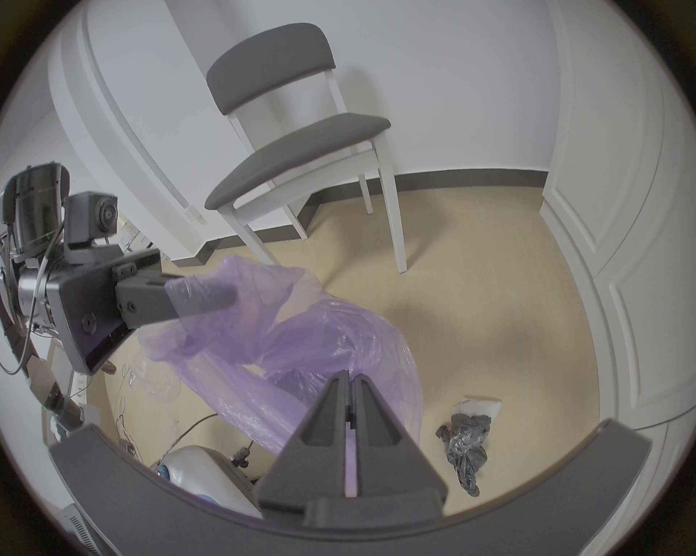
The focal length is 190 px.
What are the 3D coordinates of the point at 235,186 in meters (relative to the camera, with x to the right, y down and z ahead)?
(-0.203, -0.165, 0.284)

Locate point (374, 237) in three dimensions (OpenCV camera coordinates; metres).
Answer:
(0.103, -0.162, 0.731)

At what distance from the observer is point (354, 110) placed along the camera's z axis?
59.5cm

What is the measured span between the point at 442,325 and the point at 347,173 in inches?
16.97

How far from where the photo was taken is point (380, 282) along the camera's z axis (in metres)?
0.598

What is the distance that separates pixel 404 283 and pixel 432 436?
0.417 m

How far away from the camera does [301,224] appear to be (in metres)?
0.829

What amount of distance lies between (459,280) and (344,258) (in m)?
0.407

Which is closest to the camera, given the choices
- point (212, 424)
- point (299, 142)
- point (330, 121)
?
point (299, 142)

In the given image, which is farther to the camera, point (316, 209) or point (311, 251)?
point (316, 209)

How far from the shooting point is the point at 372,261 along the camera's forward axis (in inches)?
26.05

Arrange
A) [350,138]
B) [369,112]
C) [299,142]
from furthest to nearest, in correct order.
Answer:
[369,112] > [299,142] > [350,138]

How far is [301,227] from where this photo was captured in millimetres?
823

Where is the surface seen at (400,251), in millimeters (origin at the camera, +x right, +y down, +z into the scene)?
(151, -78, 525)

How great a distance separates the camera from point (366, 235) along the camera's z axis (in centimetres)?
75.0

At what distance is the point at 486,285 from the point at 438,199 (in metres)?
0.463

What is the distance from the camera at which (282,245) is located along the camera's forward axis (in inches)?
35.44

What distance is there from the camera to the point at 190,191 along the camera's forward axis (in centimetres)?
74.1

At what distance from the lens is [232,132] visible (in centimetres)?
48.5

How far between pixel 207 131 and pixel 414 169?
87.6 cm

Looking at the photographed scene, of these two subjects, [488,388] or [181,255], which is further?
[181,255]

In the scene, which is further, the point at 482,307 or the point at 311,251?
the point at 311,251

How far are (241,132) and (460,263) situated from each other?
33.13 inches
